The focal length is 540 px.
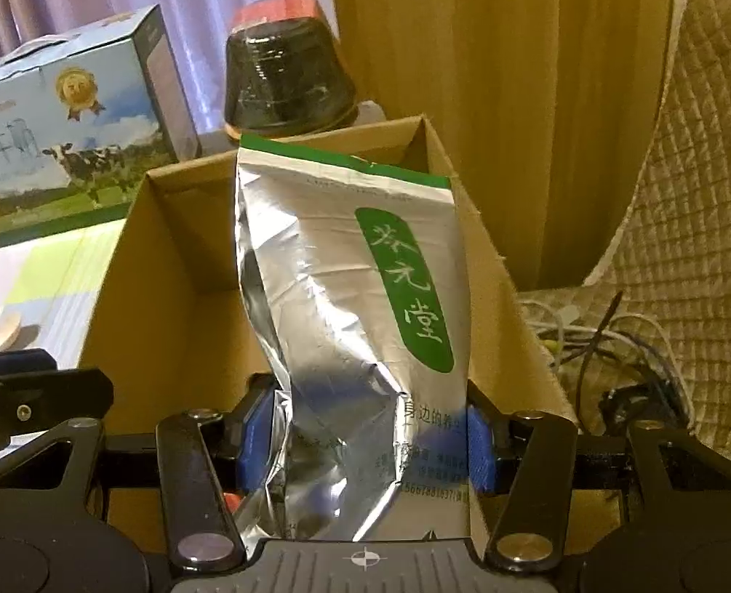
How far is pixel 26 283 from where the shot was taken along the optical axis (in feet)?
1.665

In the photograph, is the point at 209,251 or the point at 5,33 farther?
the point at 5,33

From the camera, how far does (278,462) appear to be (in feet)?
0.380

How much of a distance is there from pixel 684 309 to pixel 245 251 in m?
0.717

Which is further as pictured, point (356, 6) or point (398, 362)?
point (356, 6)

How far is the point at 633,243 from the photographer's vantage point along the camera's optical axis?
781 millimetres

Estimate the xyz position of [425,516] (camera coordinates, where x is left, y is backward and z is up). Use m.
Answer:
(-0.012, -0.106, -0.046)

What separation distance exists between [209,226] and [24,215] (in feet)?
1.003

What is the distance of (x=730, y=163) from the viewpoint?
0.537 m

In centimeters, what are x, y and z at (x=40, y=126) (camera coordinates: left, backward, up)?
(33.3, -46.7, 16.9)

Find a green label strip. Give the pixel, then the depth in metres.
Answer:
(407, 291), 0.128 metres

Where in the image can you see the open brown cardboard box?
(163, 281)

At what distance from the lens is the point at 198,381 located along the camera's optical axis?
392 mm

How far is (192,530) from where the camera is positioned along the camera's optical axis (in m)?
0.062

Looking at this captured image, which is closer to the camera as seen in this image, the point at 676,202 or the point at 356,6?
the point at 356,6

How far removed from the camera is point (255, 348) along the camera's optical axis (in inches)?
16.13

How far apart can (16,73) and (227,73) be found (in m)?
0.226

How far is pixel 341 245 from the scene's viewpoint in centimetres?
13.3

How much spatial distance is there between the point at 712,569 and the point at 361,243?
10.6cm
